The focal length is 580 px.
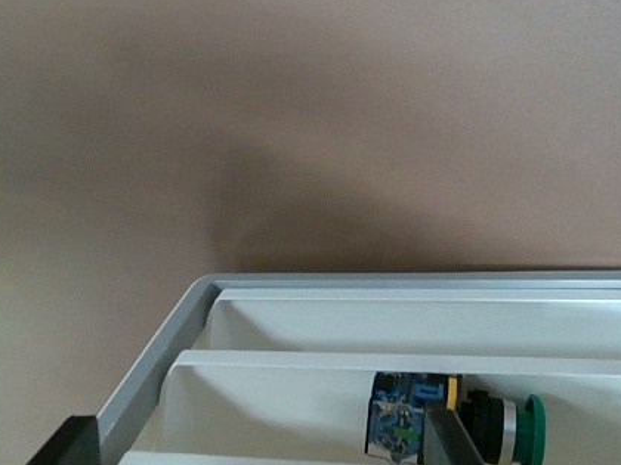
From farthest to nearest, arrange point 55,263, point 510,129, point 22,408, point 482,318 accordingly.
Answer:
point 22,408, point 55,263, point 482,318, point 510,129

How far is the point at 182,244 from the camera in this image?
38.0 cm

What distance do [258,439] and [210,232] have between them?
0.134 m

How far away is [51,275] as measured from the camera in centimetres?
41.5

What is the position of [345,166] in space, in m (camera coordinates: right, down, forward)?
(0.020, -0.039, 0.334)

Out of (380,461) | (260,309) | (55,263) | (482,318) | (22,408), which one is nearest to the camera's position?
(380,461)

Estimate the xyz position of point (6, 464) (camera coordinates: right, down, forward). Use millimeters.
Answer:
(-275, 210, 518)

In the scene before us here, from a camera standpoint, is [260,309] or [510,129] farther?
[260,309]

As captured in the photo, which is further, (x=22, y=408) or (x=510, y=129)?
(x=22, y=408)

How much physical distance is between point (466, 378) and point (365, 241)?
0.368ft

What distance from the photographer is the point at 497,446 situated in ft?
0.817

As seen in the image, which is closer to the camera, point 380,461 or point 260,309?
point 380,461

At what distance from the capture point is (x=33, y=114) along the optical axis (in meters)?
0.361

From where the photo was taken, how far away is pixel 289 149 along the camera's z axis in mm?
337

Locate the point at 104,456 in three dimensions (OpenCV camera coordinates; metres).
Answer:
(-0.087, 0.095, 0.244)

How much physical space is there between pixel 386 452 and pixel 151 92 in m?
0.238

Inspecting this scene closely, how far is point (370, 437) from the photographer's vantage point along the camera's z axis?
0.267m

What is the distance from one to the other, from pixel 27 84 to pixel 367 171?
0.220 metres

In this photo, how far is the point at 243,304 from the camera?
359 mm

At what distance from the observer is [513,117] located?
303mm

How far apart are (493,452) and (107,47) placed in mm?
297

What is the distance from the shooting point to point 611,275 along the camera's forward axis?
0.321 metres

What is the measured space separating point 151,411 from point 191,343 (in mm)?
56
